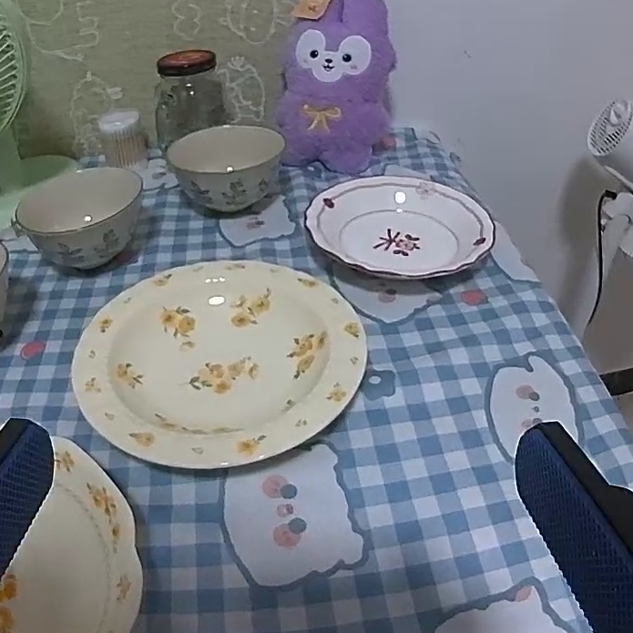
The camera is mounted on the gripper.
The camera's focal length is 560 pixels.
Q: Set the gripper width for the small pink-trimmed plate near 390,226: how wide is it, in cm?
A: 17.5 cm
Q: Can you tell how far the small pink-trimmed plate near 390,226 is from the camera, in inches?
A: 21.5 in
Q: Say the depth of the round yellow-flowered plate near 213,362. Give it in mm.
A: 409 mm
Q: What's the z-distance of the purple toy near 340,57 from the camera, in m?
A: 0.615 m
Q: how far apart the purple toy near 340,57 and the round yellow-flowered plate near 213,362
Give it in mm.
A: 391 mm
